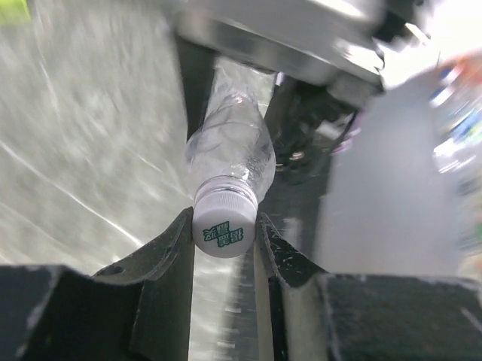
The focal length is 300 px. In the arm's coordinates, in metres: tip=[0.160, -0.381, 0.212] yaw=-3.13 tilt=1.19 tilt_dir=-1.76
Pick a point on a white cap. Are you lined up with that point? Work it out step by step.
White cap: at (224, 204)
Going straight down, the gripper lands at: (228, 217)
Gap right in the picture ≈ -0.010 m
Gap up in the picture ≈ 0.002 m
Picture right, in the arm's axes = (cos(yaw), sin(yaw)) = (cos(-3.13), sin(-3.13)) = (-1.000, -0.012)
Picture up, in the arm's axes = (-sin(yaw), cos(yaw)) = (0.012, -1.000)
Move = gap right * picture right + gap up * picture up = -0.010 * (-1.000, -0.012) + 0.002 * (0.012, -1.000) = (0.010, -0.002) m
Goal = tip + move = (0.160, -0.381) + (0.010, -0.002) = (0.170, -0.383) m
Length of the move = sqrt(0.010^2 + (-0.002)^2) = 0.010 m
Lined up (within 0.02 m)? 0.010 < 0.02, so yes
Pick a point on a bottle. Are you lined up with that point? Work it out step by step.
Bottle: at (230, 153)
Going straight down, the gripper lands at: (228, 217)
Gap right in the picture ≈ 0.000 m
Gap up in the picture ≈ 0.035 m
Picture right, in the arm's axes = (cos(yaw), sin(yaw)) = (cos(-3.13), sin(-3.13)) = (-1.000, -0.012)
Picture up, in the arm's axes = (-sin(yaw), cos(yaw)) = (0.012, -1.000)
Move = gap right * picture right + gap up * picture up = 0.000 * (-1.000, -0.012) + 0.035 * (0.012, -1.000) = (0.000, -0.035) m
Goal = tip + move = (0.160, -0.381) + (0.000, -0.035) = (0.160, -0.416) m
Length of the move = sqrt(0.000^2 + (-0.035)^2) = 0.035 m
Lined up (within 0.02 m)? 0.035 >= 0.02, so no
